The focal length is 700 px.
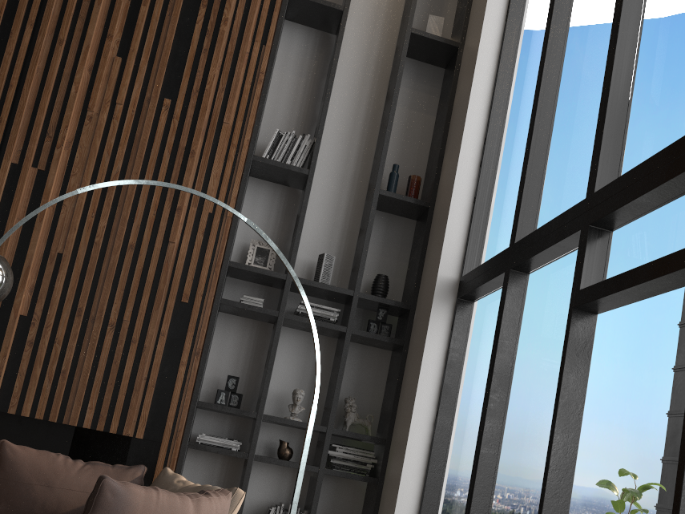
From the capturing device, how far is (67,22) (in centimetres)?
511

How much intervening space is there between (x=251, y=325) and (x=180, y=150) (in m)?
1.35

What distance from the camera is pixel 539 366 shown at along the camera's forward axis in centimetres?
355

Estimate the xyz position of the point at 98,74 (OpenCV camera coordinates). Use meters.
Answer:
(-1.67, -1.22, 5.06)

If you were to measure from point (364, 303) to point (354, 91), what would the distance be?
1802 millimetres

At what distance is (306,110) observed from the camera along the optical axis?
231 inches

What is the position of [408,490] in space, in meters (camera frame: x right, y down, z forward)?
(0.44, 1.54, 4.49)

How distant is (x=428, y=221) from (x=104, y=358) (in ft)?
8.39

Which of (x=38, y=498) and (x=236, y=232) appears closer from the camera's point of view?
(x=38, y=498)

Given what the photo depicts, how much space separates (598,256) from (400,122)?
3072 mm

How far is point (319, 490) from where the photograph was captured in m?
4.79

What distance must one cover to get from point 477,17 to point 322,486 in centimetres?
377

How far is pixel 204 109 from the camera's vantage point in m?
5.13

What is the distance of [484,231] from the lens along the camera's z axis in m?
5.02

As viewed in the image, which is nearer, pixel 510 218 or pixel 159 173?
pixel 510 218

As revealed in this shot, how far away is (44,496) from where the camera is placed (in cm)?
333

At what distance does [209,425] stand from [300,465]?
143 cm

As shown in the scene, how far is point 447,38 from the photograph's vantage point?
20.6 ft

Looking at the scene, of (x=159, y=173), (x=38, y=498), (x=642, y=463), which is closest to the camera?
(x=38, y=498)

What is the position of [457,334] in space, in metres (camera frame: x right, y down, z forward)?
(0.79, 0.53, 4.79)

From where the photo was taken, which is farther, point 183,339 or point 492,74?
point 492,74

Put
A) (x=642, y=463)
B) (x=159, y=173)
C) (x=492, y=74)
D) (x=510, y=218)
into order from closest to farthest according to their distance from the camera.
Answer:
(x=510, y=218) → (x=159, y=173) → (x=492, y=74) → (x=642, y=463)

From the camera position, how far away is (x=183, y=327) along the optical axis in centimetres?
476
